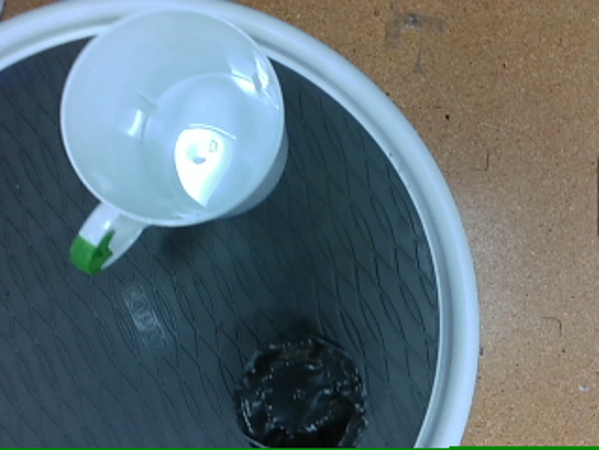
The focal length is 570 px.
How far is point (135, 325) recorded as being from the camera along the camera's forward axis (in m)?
0.268

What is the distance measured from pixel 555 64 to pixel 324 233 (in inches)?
11.29

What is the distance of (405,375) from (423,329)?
0.023 metres

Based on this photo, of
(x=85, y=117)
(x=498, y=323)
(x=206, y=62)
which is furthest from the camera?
(x=498, y=323)

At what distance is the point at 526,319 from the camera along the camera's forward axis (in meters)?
0.436

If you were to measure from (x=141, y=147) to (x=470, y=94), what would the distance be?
290 mm

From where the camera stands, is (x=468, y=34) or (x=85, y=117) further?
(x=468, y=34)

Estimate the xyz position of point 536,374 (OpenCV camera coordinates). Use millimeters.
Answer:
(171, 112, 434)

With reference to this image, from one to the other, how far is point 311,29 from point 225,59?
0.800 ft

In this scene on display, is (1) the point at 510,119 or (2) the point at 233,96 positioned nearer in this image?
(2) the point at 233,96

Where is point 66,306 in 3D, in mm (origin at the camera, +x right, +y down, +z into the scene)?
(-113, 38, 269)

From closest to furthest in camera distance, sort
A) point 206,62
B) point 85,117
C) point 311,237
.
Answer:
point 85,117 → point 206,62 → point 311,237

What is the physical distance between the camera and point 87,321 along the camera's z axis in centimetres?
26.9

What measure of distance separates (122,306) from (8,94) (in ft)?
0.372

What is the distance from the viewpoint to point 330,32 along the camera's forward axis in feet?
1.474

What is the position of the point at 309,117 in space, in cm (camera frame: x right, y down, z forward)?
(0.0, -5.0, 27.0)

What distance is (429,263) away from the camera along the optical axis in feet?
0.869

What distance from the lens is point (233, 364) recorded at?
0.875 feet

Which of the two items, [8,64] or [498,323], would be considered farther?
[498,323]

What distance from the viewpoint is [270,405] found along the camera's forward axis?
0.227 metres

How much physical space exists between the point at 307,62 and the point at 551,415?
32.9 cm

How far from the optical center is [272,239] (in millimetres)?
269

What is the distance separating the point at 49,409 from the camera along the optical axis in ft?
0.877
